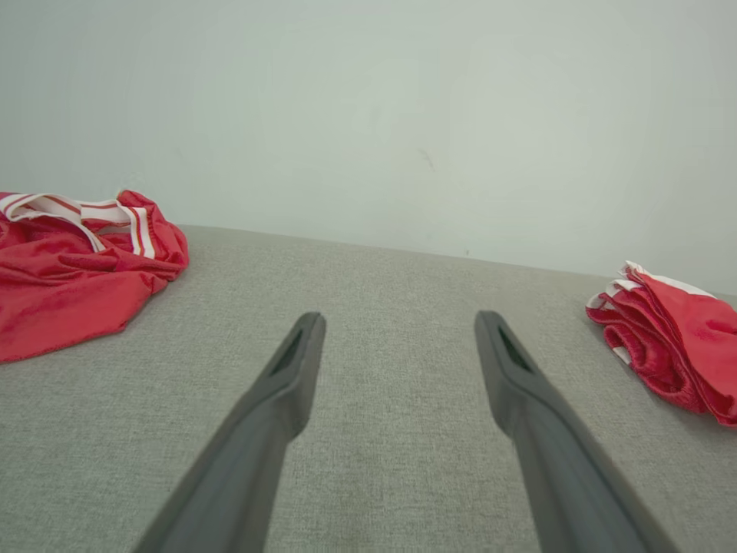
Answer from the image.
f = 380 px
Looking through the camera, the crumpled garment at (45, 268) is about 0.250 meters away.
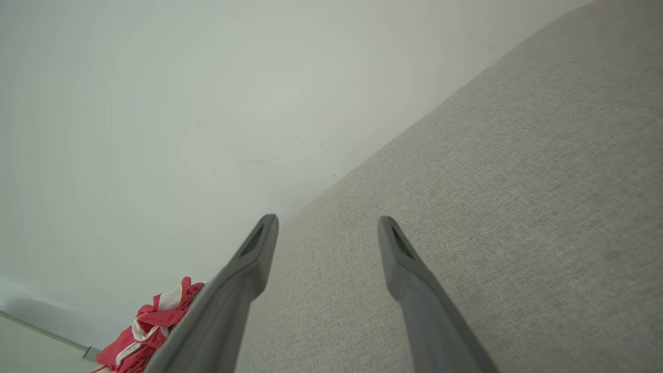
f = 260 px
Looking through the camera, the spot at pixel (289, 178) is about 0.687 meters away.
